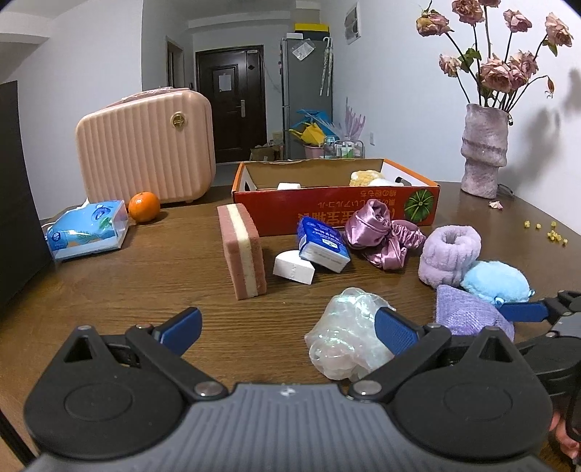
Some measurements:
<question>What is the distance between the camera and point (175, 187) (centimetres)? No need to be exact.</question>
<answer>51</answer>
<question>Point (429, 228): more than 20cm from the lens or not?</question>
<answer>Yes.</answer>
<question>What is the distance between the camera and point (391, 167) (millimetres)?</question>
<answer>549</answer>
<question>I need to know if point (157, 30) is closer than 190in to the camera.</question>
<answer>Yes.</answer>
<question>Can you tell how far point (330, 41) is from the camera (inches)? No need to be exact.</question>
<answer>94</answer>
